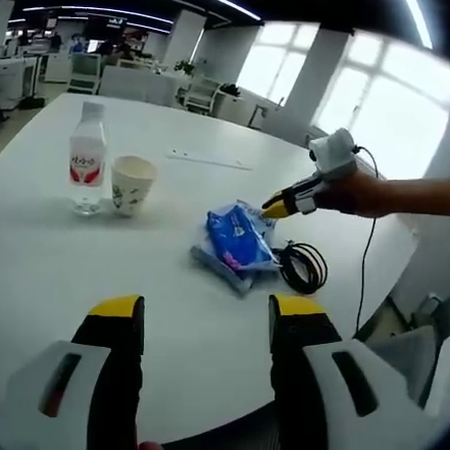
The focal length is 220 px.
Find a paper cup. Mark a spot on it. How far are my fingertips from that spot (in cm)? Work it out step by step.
Where the fingertips would meet: pixel (203, 286), depth ≈ 12.4 cm
Paper cup: pixel (130, 197), depth ≈ 31.2 cm
Forward = object depth - fingertip depth = 31.2 - 12.4 = 18.8 cm
Right of the fingertips ≈ -11.5 cm
Down from the fingertips ≈ -5.9 cm
Distance = sqrt(forward^2 + right^2 + down^2) = sqrt(18.8^2 + (-11.5)^2 + (-5.9)^2) = 22.8 cm
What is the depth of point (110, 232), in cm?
29.8
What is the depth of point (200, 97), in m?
3.167
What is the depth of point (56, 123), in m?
0.508
